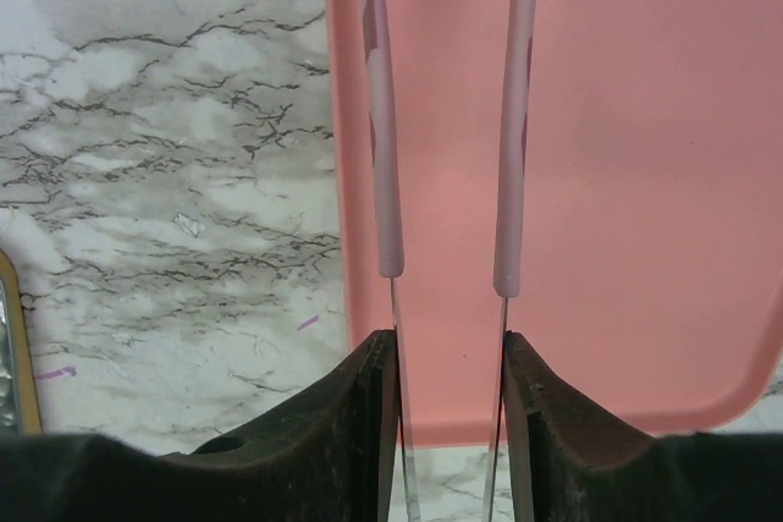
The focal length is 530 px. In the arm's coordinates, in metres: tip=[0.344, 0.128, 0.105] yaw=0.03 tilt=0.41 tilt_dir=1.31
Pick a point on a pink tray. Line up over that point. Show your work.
Pink tray: at (716, 82)
Spot straight below the gripper: (432, 225)
Offset right in the picture: about 0.116 m
Offset up in the picture: about 0.055 m
Picture right, in the arm's axes = (cos(yaw), sin(yaw)) = (cos(0.03), sin(0.03)) = (1.000, 0.030)
Picture up, in the arm's axes = (-sin(yaw), cos(yaw)) = (-0.030, 1.000)
Move = offset right * picture right + offset up * picture up = 0.116 * (1.000, 0.030) + 0.055 * (-0.030, 1.000) = (0.114, 0.058) m
Goal = tip + move = (0.344, 0.128) + (0.114, 0.058) = (0.458, 0.186) m
Distance to move = sqrt(0.114^2 + 0.058^2) = 0.128 m
Already lined up (within 0.02 m)? 0.128 >= 0.02, so no
